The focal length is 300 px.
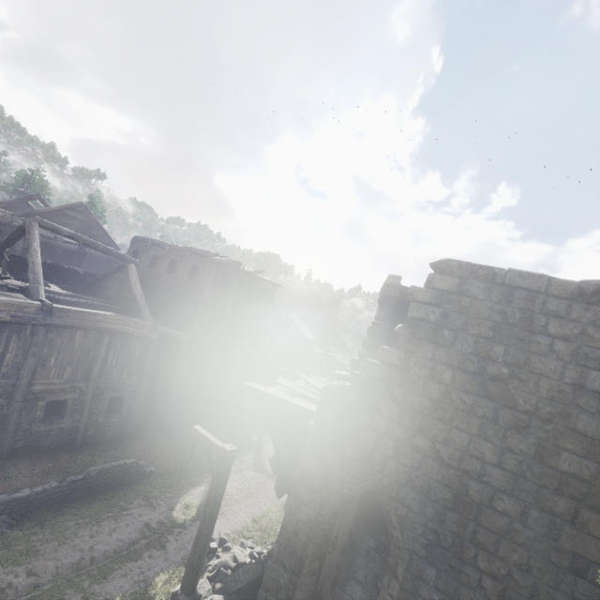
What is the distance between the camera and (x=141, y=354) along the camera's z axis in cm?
1497

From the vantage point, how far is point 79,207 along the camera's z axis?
89.2 ft

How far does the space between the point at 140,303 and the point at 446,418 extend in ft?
49.7

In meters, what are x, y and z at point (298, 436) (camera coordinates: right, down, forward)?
(-0.05, 4.40, 9.67)

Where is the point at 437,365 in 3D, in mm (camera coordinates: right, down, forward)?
(3189, 1513, 6965)

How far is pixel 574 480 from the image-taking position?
18.8 feet

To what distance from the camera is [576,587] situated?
5492 millimetres

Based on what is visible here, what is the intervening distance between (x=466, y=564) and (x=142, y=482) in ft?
39.1

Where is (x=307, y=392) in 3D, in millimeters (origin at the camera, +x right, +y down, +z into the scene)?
(246, 3230, 10492)

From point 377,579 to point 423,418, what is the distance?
22.2 feet

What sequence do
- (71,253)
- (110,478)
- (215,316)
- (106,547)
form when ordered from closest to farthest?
1. (106,547)
2. (110,478)
3. (215,316)
4. (71,253)

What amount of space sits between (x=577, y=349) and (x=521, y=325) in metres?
1.01

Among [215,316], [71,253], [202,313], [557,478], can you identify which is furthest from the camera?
[71,253]

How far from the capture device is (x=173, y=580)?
8.62 meters

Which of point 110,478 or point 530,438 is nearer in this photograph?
point 530,438

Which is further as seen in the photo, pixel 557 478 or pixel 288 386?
pixel 288 386

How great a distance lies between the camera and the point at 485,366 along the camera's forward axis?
6.58 metres

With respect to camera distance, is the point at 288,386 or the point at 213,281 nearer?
the point at 288,386

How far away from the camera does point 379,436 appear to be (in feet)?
23.8

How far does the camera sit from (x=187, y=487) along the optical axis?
504 inches

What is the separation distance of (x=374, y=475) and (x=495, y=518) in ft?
8.07

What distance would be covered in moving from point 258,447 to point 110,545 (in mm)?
10602

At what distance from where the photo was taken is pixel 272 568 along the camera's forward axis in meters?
7.83
